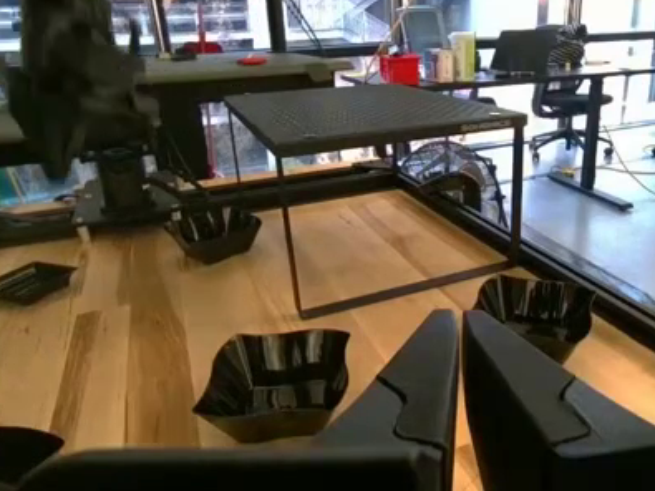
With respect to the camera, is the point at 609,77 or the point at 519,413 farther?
the point at 609,77

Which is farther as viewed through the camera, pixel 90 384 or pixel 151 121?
pixel 151 121

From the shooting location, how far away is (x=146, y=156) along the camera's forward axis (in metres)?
0.712

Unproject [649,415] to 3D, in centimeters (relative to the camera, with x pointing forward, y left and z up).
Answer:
(30.9, -20.0, -10.7)

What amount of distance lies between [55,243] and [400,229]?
409mm

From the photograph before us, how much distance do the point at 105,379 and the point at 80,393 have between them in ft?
0.062

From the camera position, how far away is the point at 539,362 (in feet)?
0.249

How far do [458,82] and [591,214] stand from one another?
3.878ft

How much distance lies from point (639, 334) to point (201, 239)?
1.468 ft

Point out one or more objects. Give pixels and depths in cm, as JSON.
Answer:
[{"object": "scalloped plate", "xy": [276, 385], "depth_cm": 37.1}]

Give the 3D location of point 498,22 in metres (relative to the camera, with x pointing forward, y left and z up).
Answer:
(3.915, -1.296, 1.696)

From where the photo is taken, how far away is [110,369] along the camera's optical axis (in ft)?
1.417

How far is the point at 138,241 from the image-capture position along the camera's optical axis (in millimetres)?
676

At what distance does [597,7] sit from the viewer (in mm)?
4174

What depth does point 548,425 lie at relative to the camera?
5.9cm

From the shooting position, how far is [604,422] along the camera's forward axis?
0.191 feet

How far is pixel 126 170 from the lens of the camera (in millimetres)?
704

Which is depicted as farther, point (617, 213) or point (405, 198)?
point (617, 213)
